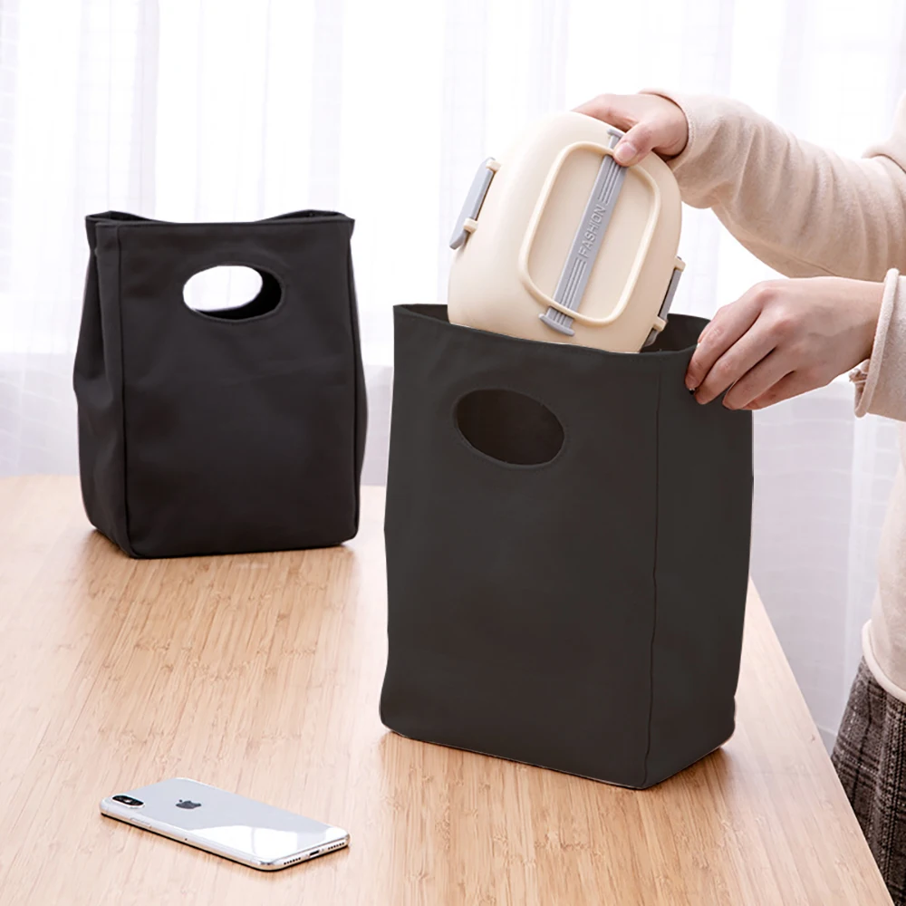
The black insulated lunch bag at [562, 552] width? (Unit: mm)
222 millimetres
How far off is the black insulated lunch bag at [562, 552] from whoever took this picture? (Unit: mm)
1099 millimetres
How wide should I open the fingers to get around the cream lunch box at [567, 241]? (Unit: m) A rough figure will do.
0.15 metres
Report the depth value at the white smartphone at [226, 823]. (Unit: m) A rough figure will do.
1.05 metres
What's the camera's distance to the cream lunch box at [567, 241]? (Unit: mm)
1123 millimetres
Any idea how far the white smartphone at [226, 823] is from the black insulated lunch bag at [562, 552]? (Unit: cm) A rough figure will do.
25 centimetres
